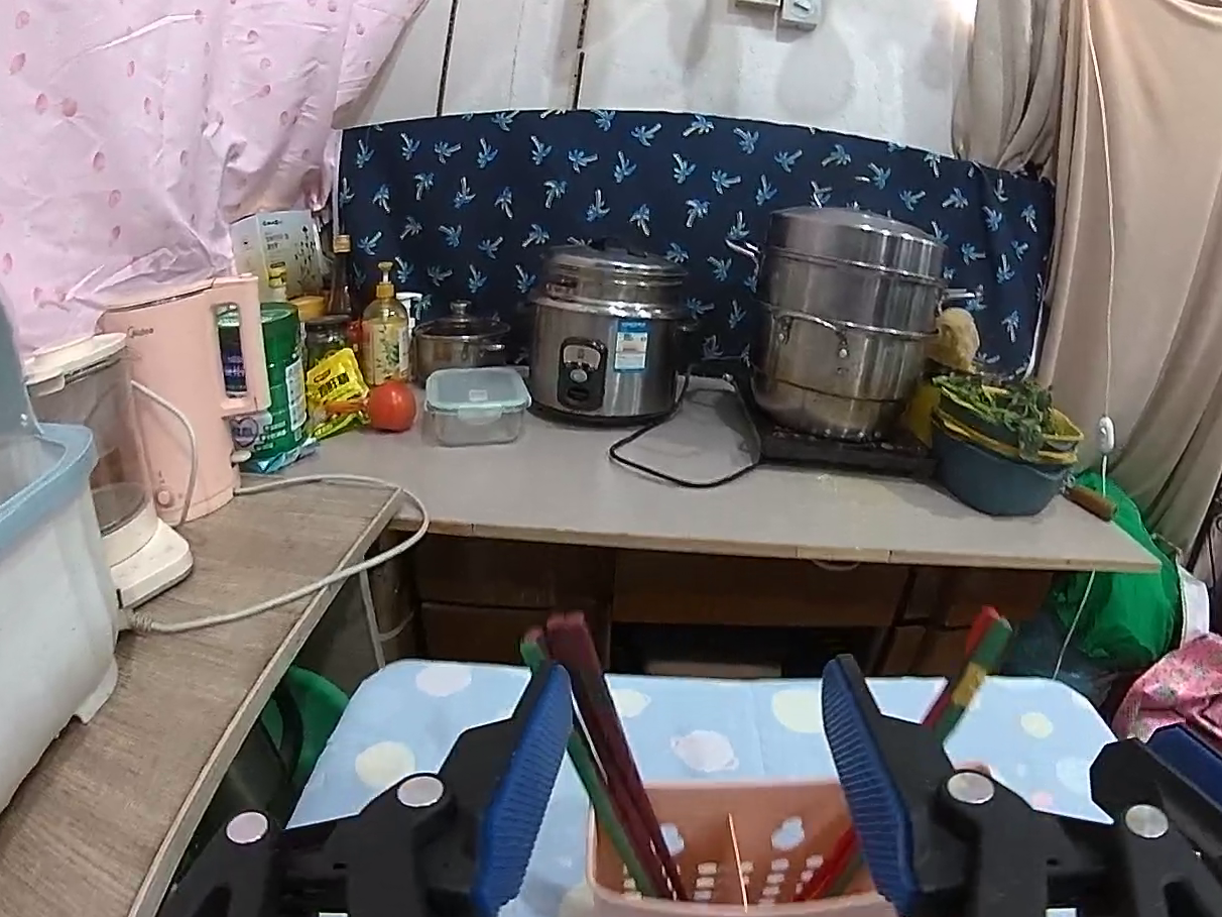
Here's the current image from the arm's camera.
Question: Does `assert z(the rice cooker) >= z(the pink kettle)` pass, with z the distance along the camera's optical axis?
Options: yes | no
Answer: yes

Question: In a nearest-first ordering of the pink kettle and the rice cooker by distance from the camera, would placing the rice cooker first be correct or wrong?
Options: wrong | correct
Answer: wrong

Question: If a detector's box for the pink kettle landed squarely on the rice cooker, is the box displaced to the right or left of where it belongs?
Options: left | right
Answer: right

Question: To wedge a folded napkin into the gap between the pink kettle and the rice cooker, which side of the rice cooker should it go against, from the camera's view: left or right?
Options: right | left
Answer: left

